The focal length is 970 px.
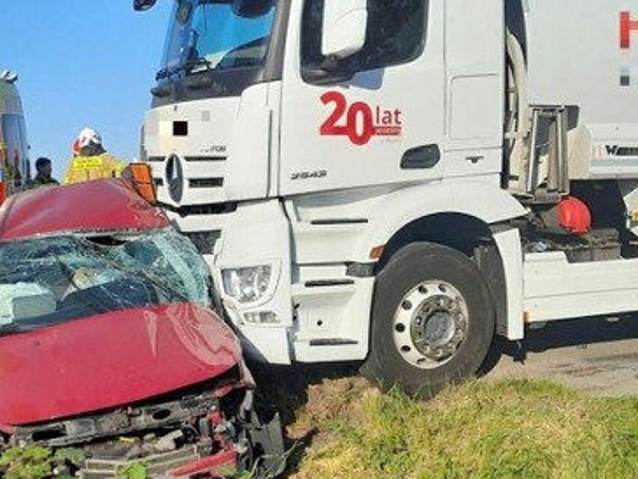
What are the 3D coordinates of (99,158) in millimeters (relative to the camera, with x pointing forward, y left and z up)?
(11492, 2581, 949)

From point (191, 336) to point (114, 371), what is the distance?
1.85ft

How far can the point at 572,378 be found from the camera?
7349mm

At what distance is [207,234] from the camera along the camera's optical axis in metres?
6.61

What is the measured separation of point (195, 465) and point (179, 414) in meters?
0.31

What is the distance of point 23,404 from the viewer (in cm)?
442

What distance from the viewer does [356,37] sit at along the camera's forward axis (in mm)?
5949

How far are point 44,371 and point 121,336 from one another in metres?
0.46

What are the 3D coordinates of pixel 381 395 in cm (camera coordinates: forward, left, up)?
(631, -41, -101)

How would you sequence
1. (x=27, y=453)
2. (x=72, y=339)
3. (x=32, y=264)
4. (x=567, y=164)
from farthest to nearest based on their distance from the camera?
(x=567, y=164)
(x=32, y=264)
(x=72, y=339)
(x=27, y=453)

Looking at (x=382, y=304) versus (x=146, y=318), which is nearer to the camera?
(x=146, y=318)

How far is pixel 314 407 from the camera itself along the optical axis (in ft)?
21.1

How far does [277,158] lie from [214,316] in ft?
4.00

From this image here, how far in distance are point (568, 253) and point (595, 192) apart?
606 mm

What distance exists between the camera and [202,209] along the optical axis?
6.62m

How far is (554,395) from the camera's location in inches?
247

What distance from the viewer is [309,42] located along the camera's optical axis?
20.4 feet

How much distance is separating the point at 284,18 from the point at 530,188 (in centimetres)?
232

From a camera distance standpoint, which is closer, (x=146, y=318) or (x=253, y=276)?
(x=146, y=318)

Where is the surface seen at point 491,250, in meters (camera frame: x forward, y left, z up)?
(7.08, -1.27, -0.08)

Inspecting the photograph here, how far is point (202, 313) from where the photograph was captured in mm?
5494

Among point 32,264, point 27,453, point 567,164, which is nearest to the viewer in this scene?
point 27,453
